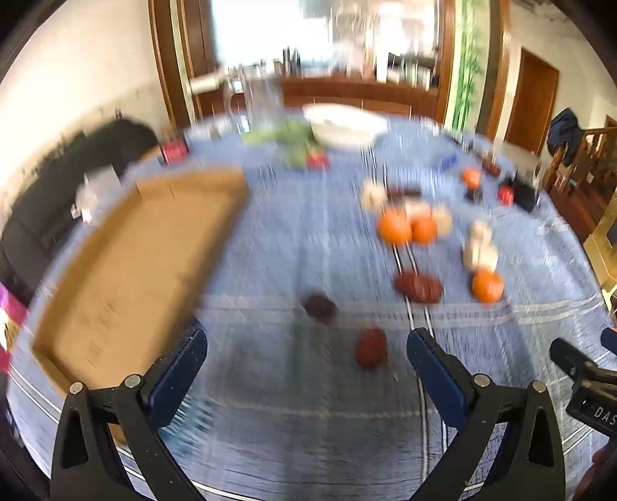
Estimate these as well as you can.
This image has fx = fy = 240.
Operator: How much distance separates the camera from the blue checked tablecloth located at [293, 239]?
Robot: 24.7 centimetres
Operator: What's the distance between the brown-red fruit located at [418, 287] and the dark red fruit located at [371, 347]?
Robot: 6.5 centimetres
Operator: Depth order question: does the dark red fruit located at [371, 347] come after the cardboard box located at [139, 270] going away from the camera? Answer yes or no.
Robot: no
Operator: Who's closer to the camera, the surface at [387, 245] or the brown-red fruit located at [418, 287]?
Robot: the brown-red fruit located at [418, 287]
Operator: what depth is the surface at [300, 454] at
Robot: 11.6 centimetres
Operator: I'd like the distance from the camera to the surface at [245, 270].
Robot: 22.4 centimetres
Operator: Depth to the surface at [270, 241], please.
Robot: 24.8 centimetres
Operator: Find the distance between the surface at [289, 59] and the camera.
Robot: 81.1 centimetres
